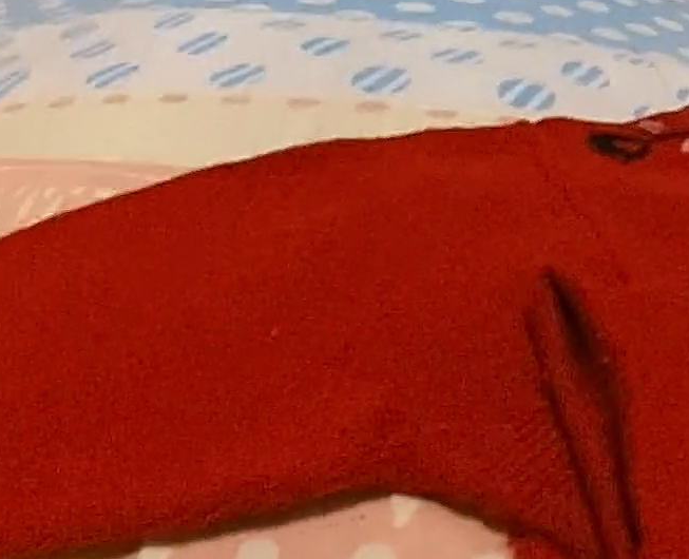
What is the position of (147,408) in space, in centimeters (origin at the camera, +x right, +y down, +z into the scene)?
(-4.9, 3.0, 15.0)

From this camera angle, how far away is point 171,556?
0.412 ft

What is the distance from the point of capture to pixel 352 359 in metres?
0.159

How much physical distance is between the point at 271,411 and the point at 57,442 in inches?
2.14

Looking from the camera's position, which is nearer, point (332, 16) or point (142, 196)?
point (142, 196)

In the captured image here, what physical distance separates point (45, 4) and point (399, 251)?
515 mm

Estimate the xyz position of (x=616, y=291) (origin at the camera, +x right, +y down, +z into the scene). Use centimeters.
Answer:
(8.0, 0.2, 18.0)

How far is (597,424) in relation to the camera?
5.37 inches

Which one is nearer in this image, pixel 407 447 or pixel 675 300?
pixel 407 447

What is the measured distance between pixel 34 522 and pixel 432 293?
0.119 m

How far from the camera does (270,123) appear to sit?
28.2 cm

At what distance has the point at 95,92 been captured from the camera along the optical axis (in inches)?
12.56

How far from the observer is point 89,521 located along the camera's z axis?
0.127m

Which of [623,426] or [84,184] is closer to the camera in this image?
[623,426]

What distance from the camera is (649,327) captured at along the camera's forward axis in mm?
168

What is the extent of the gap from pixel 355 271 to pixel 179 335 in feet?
0.175

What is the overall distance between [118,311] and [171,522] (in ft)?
0.231

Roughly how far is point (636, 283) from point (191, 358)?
0.132 meters

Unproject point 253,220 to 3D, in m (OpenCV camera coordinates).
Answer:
(-0.030, -0.019, 0.210)

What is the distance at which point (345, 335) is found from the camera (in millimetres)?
166

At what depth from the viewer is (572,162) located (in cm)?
25.0

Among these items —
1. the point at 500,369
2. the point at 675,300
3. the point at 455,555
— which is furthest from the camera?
the point at 675,300

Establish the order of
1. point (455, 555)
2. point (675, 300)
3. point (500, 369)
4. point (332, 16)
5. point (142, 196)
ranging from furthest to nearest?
point (332, 16)
point (142, 196)
point (675, 300)
point (500, 369)
point (455, 555)
